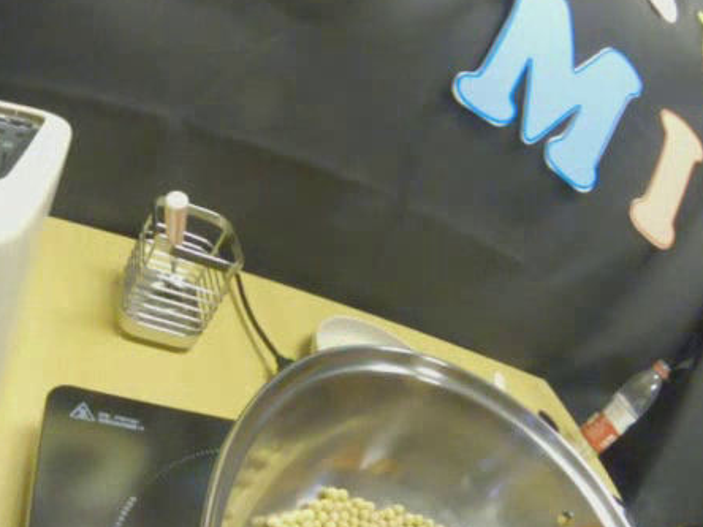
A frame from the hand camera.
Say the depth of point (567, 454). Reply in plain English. Approximately 28.6 centimeters.
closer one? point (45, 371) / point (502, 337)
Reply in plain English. Point (45, 371), by the look of it.
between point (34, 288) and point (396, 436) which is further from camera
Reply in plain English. Point (34, 288), it's more distant.
